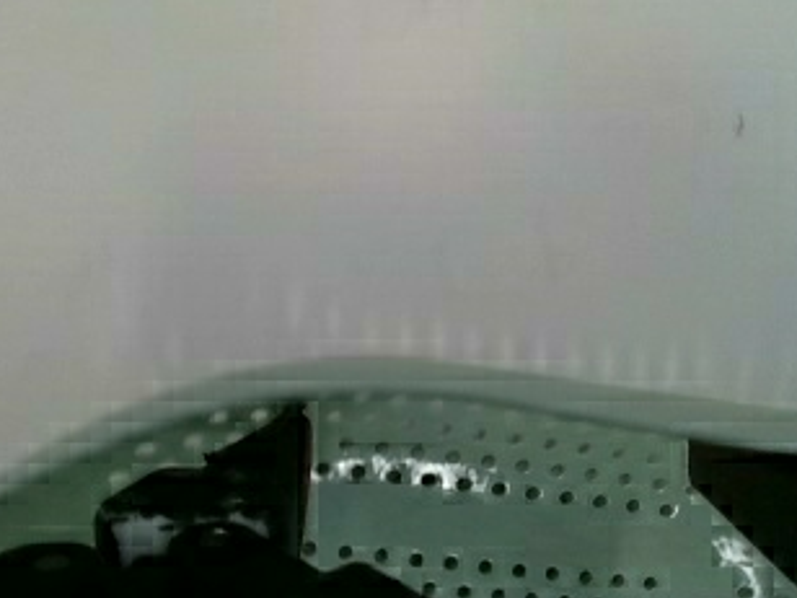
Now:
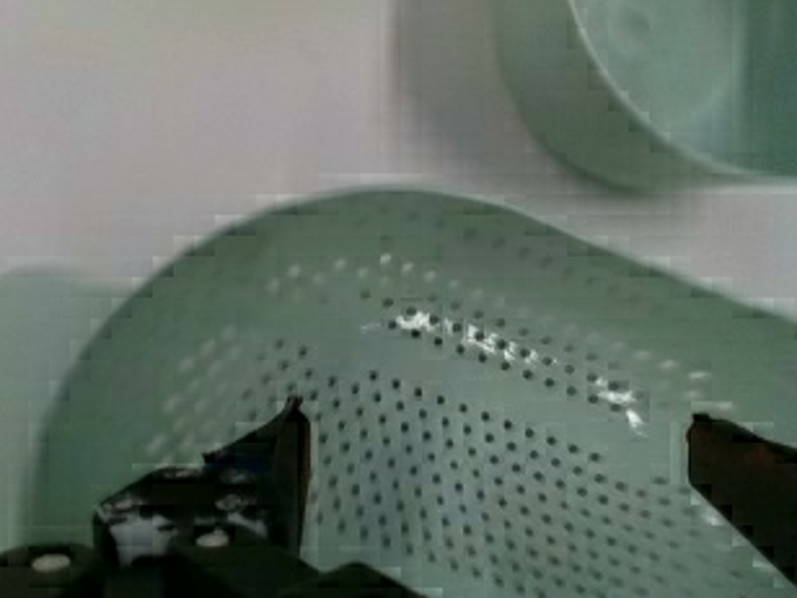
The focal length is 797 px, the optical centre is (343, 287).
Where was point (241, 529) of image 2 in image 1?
on the gripper
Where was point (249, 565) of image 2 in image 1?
on the gripper
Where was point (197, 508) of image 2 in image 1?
on the gripper
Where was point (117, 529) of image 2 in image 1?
on the gripper
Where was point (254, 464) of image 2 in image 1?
on the gripper
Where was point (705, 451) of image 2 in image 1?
moved
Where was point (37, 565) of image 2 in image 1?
on the gripper
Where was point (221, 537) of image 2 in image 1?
on the gripper
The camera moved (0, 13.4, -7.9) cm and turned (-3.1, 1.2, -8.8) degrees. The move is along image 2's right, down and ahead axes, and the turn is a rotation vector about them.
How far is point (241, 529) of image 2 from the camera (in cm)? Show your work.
In image 1: it moves with the camera, so can't triangulate
Depth ≈ 10.3 cm
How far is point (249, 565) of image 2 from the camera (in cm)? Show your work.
In image 1: it moves with the camera, so can't triangulate
Depth ≈ 9.5 cm
